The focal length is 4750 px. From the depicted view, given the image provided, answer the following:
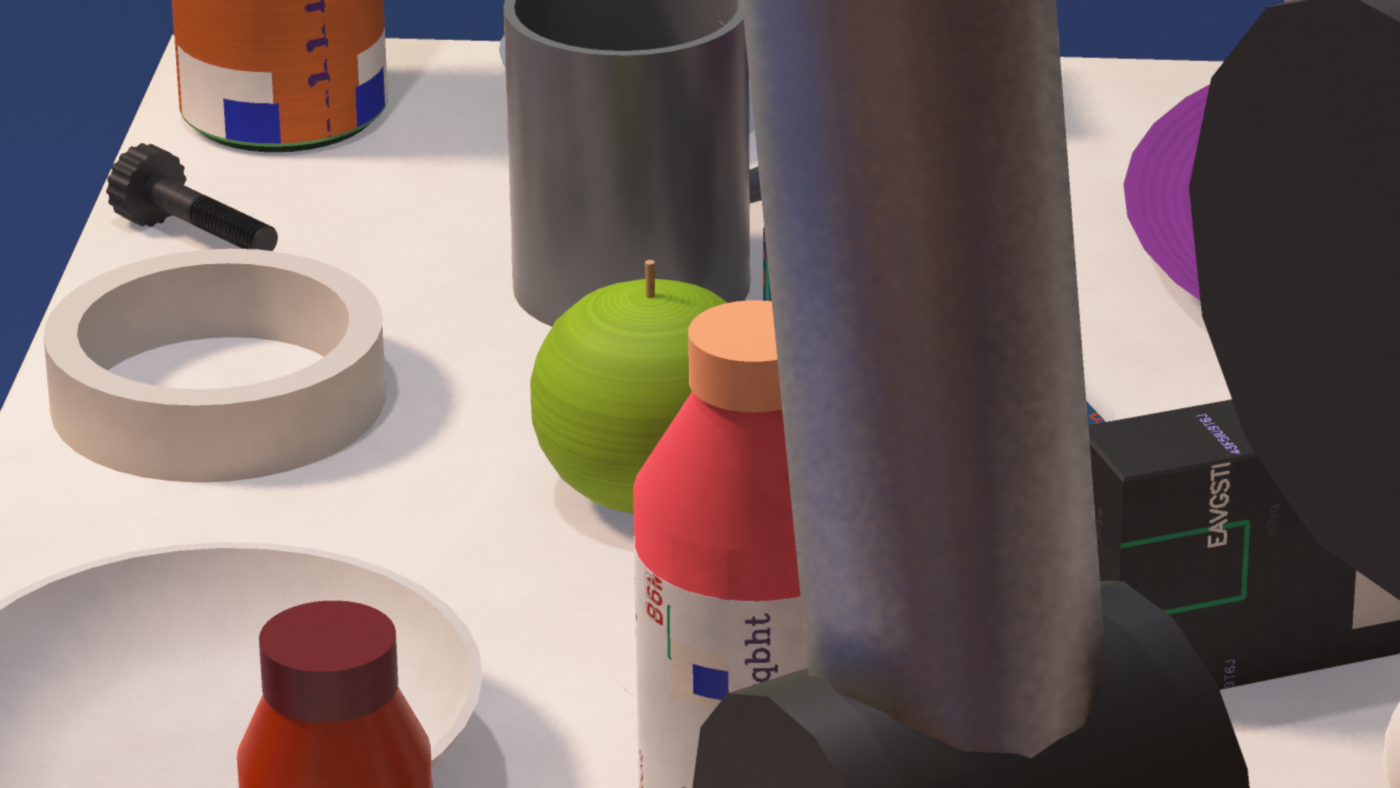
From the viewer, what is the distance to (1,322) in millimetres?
2843

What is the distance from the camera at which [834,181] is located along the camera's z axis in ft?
2.658

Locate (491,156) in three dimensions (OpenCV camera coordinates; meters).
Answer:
(-0.065, -0.074, 1.477)

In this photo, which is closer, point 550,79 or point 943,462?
point 943,462

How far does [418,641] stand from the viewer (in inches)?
46.66

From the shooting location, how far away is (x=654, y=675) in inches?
43.58

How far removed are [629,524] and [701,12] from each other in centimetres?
18.3

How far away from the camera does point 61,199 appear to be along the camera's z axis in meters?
2.990

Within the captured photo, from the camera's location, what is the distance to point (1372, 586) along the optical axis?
1.199 m

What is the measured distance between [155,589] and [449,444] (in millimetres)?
133

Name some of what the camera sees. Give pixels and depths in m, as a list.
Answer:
- bolt [165,194]: 1.422 m

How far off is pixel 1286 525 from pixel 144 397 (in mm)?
318

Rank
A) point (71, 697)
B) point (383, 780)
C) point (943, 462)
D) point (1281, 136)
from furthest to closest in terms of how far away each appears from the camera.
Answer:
point (71, 697) > point (383, 780) > point (943, 462) > point (1281, 136)

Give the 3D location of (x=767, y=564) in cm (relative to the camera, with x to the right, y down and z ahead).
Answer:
(1.5, 3.9, 107.8)

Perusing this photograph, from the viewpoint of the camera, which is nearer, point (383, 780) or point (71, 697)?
point (383, 780)

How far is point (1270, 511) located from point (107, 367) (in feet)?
1.180

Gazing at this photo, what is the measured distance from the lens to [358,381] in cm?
131.1

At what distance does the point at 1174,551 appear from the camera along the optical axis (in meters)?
1.173
